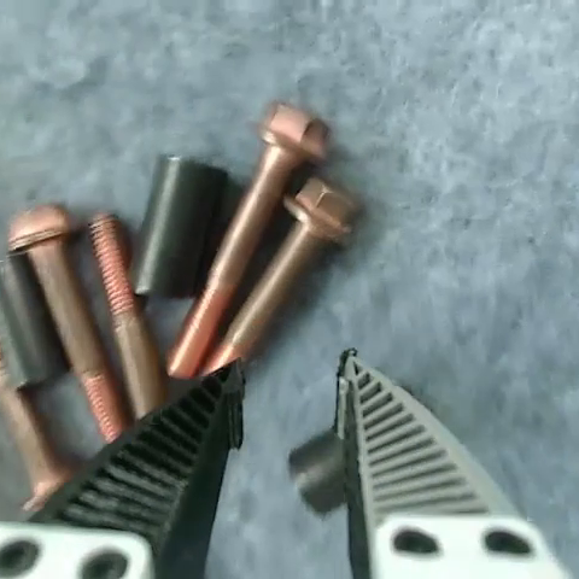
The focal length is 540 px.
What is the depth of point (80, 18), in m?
0.147
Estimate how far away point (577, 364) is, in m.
0.132
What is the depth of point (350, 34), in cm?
13.4
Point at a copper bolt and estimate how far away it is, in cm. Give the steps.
Position in the image: (293, 135)
Edge pixels: (207, 353), (304, 112)
Apparent span = √((304 − 207)² + (353 − 112)²) = 260 px
Physical span ≈ 6.6 cm
Depth = focal length × physical span ÷ apparent span = 540 × 6.6 ÷ 260 = 13.7 cm
